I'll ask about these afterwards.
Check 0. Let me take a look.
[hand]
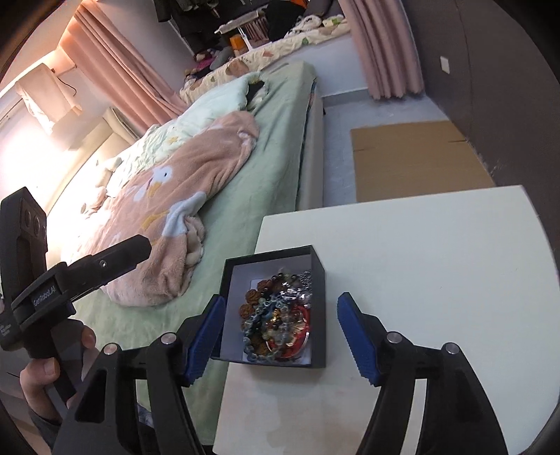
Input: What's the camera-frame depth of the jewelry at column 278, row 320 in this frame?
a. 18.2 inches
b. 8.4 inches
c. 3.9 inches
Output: b
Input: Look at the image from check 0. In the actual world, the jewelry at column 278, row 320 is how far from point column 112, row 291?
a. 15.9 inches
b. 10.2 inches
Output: a
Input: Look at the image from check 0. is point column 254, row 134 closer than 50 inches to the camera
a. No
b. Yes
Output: b
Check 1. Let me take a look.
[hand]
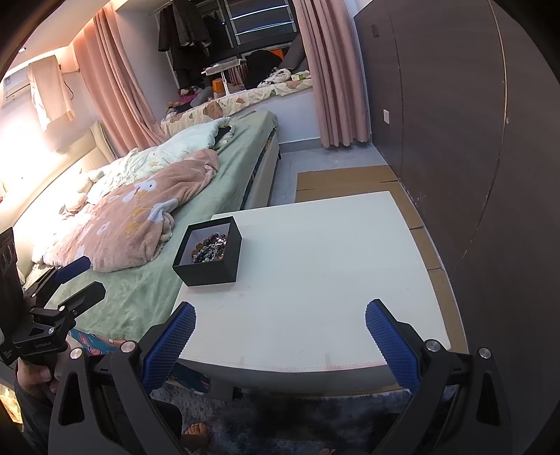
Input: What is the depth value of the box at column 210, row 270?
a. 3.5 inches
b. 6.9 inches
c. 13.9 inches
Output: c
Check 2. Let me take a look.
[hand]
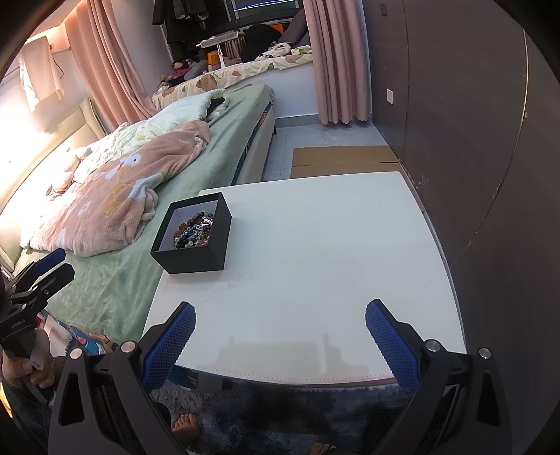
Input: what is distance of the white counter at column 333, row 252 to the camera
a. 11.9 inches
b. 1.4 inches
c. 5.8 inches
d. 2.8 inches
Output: a
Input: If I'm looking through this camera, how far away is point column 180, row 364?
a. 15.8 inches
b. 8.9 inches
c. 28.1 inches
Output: b
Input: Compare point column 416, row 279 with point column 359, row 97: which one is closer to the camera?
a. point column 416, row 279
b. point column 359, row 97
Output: a
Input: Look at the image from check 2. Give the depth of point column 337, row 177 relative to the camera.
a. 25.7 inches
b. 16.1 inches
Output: b
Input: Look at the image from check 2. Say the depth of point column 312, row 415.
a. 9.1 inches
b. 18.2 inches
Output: b
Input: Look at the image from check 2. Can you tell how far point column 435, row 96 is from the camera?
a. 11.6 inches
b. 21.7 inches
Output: b
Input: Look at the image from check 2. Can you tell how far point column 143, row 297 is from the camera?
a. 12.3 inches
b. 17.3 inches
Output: a
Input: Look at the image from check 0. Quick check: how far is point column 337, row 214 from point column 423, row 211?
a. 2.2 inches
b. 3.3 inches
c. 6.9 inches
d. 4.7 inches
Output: d
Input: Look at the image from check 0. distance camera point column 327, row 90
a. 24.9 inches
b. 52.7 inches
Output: b
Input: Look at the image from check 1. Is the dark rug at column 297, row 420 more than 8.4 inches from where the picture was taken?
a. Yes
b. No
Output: a
